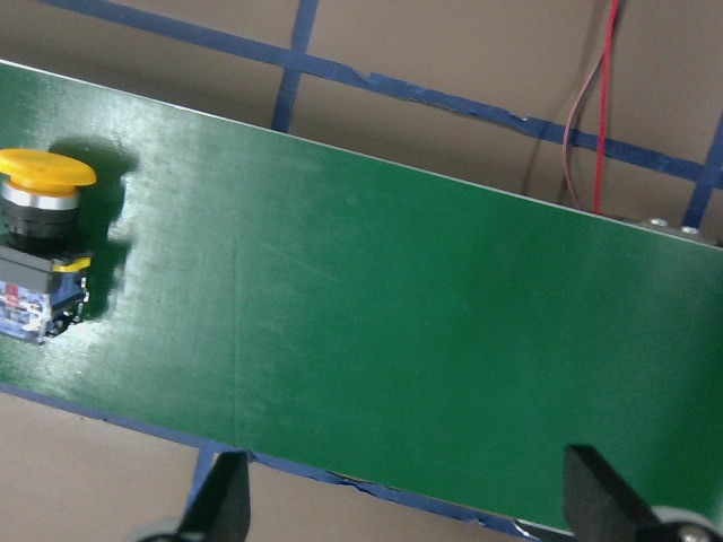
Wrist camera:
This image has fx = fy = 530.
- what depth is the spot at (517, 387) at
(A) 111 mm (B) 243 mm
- B
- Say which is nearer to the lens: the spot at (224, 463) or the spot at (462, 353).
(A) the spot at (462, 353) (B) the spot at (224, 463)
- B
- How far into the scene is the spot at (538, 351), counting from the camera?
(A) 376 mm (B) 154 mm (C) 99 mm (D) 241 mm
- D
